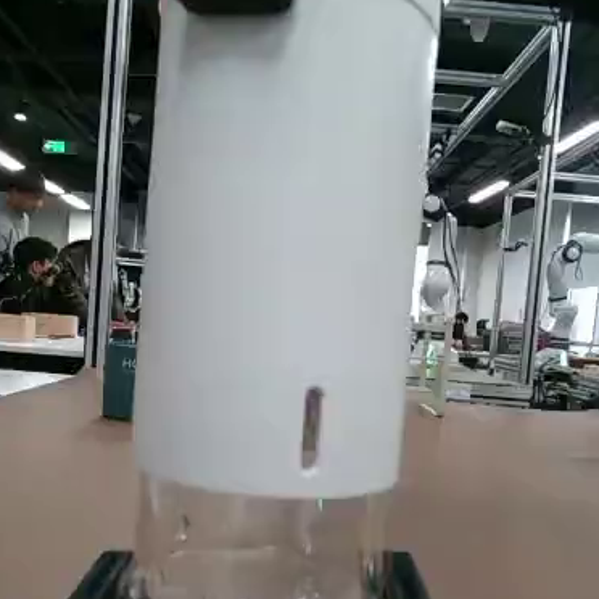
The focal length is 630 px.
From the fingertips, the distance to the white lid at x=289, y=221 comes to 9.2 centimeters.
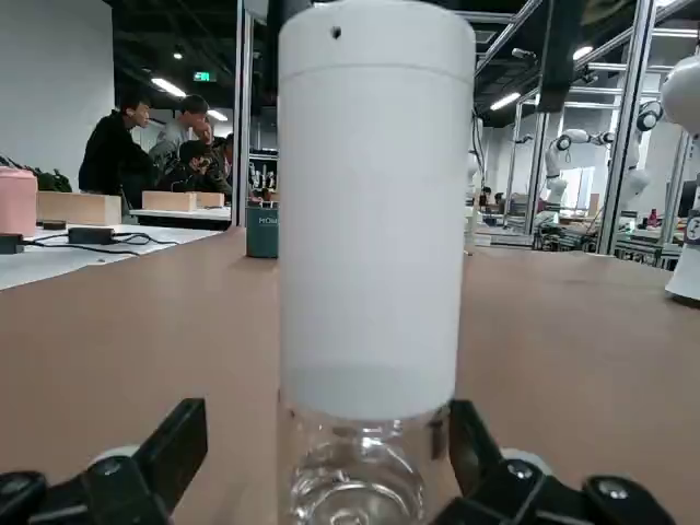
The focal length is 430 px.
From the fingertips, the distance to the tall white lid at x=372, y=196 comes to 8.3 centimeters.
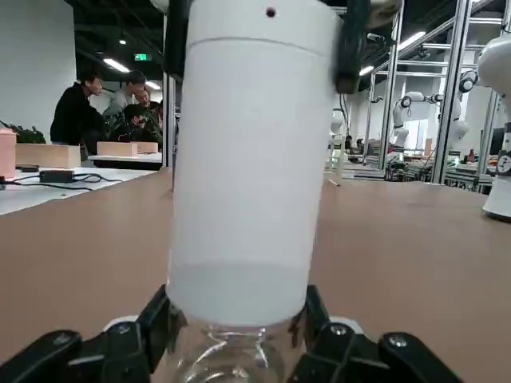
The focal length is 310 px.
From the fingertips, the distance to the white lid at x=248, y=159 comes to 8.1 centimeters.
